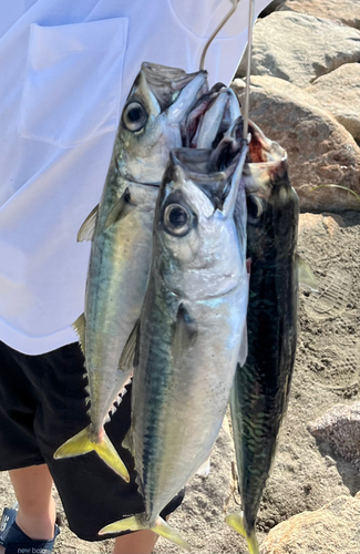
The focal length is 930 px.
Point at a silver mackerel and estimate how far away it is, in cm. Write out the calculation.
Pixel: (127, 239)
Endpoints: (84, 452), (161, 67)
Apparent span = sqrt((161 - 84)**2 + (452 - 67)**2) = 393 px
Actual span ~ 29.0 cm
Depth = focal length * actual span / apparent span = 930 * 29.0 / 393 = 68.6 cm
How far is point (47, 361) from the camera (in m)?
0.941
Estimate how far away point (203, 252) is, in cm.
64.2
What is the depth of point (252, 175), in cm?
65.2
